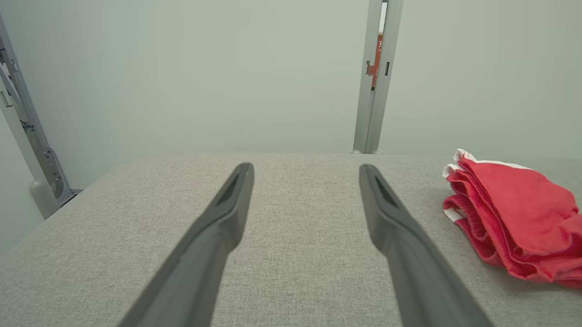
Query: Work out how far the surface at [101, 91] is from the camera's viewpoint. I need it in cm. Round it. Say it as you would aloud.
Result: Seventy-five centimetres
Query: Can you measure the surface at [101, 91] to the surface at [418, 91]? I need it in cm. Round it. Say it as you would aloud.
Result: Ninety centimetres
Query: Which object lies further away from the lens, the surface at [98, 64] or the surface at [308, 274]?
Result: The surface at [98, 64]
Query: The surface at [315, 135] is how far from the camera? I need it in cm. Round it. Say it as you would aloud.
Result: Seventy-nine centimetres
